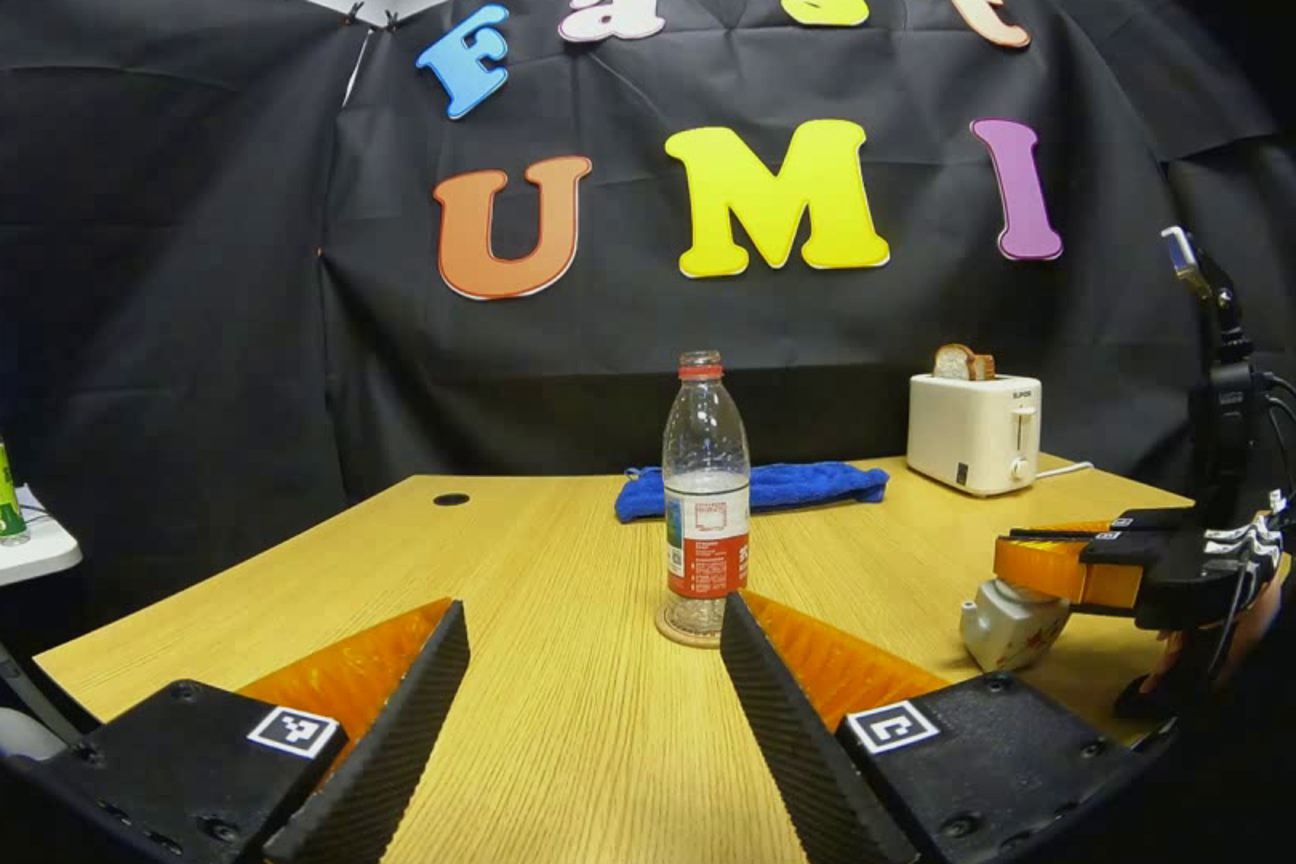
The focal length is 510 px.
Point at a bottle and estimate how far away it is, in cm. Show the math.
Pixel: (703, 431)
Edge pixels: (665, 498), (748, 499)
Span in the image = √((748 - 665)² + (499 - 498)²) = 83 px
True span ≈ 5.2 cm
Depth = focal length · true span / span in the image = 510 · 5.2 / 83 = 32.0 cm
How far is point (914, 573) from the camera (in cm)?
34.8
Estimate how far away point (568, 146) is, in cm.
78.2
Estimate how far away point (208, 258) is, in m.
0.664
